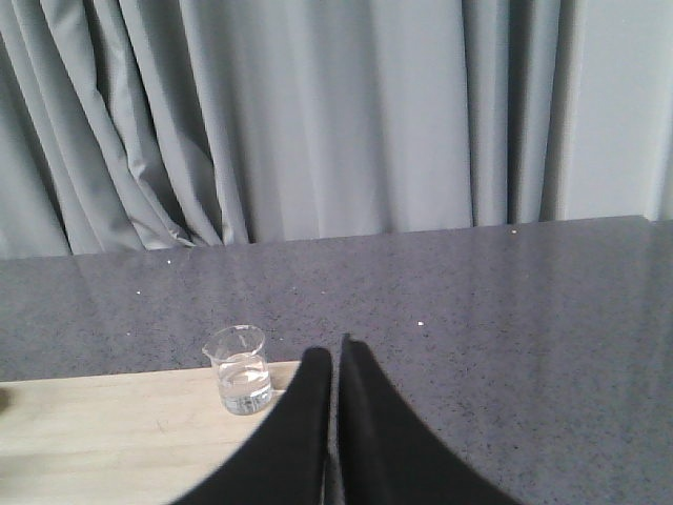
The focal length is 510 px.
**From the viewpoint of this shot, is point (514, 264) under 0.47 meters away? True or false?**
false

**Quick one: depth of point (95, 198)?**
~0.775 meters

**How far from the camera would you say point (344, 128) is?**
~0.725 meters

